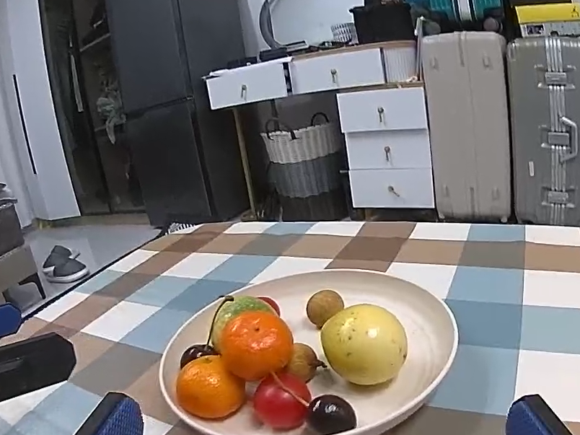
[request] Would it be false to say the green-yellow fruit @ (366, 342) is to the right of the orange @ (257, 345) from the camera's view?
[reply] no
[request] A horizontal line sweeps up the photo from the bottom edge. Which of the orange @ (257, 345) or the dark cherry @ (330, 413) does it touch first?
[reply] the dark cherry
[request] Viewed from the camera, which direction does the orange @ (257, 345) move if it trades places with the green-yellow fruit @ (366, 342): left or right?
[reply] right
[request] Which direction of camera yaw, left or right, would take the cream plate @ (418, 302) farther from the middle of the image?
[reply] left
